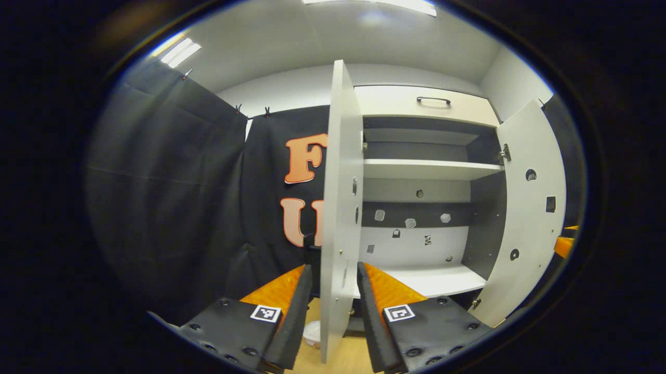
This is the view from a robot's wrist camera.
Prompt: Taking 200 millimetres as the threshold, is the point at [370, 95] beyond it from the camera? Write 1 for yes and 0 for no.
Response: 1

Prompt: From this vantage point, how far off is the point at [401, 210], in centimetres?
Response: 62.7 centimetres

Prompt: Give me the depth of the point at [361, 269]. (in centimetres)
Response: 12.8 centimetres

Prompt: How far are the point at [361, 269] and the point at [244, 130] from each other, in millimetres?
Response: 1208 millimetres

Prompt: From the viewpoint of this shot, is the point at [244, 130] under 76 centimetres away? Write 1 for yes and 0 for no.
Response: 0

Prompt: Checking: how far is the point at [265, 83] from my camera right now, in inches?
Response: 65.2 inches

